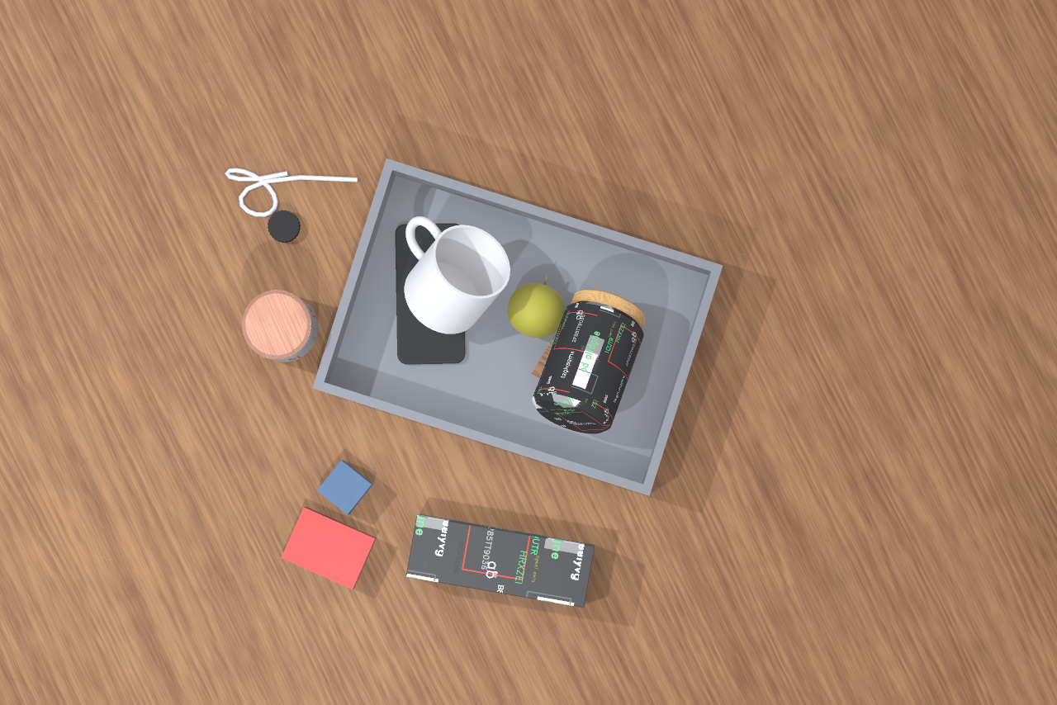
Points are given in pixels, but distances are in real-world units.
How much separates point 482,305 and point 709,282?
0.246 meters

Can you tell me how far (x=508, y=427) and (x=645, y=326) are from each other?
0.186m

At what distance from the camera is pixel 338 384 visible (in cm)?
358.8

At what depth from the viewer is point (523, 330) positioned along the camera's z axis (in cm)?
354.3

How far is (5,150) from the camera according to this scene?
3.603 metres

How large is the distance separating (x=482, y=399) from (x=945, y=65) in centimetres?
62.7

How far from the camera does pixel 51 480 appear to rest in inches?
141.36

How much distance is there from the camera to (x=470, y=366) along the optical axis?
141.26 inches

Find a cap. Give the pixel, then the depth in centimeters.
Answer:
(283, 226), 358.2 centimeters

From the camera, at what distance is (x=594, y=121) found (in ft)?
11.806

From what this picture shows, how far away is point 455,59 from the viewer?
11.817 feet

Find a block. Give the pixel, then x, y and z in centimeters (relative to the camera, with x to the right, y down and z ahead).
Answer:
(329, 547), at (-21.6, 21.2, 354.9)

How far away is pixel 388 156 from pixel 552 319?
26.3cm

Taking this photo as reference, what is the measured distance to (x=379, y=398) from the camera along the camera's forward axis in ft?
11.770

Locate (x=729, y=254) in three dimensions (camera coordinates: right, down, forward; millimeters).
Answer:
(221, -107, 3593)

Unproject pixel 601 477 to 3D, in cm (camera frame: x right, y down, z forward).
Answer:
(7.8, 13.4, 351.1)
